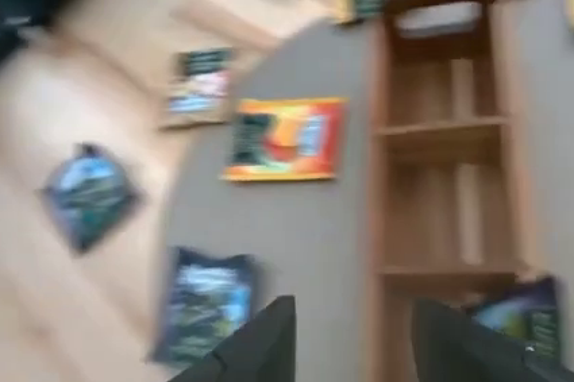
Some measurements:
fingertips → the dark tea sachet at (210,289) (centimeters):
18.1
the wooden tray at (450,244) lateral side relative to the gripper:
right
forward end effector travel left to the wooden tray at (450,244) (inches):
5.1
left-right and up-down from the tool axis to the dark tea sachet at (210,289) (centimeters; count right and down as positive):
[-7.7, 6.9]
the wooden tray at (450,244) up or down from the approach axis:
down
